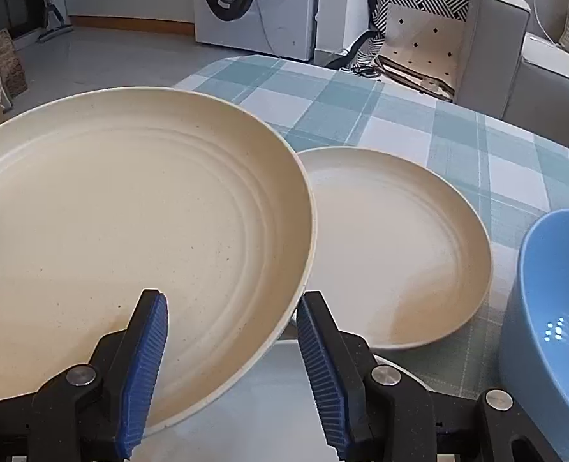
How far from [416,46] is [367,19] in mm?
340

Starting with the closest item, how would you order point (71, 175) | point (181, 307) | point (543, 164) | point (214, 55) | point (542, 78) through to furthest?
point (181, 307), point (71, 175), point (543, 164), point (542, 78), point (214, 55)

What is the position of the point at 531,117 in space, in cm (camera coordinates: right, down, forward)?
(98.0, -40.7, 124.4)

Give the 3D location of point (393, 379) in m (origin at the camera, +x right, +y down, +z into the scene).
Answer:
(0.025, 0.033, 0.080)

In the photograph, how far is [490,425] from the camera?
6.4 cm

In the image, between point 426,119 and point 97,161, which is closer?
point 97,161

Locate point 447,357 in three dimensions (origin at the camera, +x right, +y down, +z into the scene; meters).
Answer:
(0.119, 0.091, 0.253)

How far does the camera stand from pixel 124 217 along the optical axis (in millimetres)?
170

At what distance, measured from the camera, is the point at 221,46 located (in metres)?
1.995

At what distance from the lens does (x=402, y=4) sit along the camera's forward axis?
1.945 meters

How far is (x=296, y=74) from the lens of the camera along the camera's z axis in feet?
1.718

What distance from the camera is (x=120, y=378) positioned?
0.077 m

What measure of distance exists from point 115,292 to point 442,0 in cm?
234.2

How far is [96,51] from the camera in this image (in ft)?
6.559

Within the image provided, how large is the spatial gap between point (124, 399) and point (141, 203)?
120mm

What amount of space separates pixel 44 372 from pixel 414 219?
298 millimetres

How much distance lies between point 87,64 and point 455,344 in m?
2.236

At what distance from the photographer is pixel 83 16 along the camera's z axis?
234.3 cm

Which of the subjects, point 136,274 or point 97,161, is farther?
point 97,161

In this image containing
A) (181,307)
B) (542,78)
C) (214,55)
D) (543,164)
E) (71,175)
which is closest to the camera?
(181,307)

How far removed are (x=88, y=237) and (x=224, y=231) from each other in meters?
0.063

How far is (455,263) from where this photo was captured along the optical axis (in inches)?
11.77

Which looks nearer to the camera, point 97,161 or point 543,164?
point 97,161
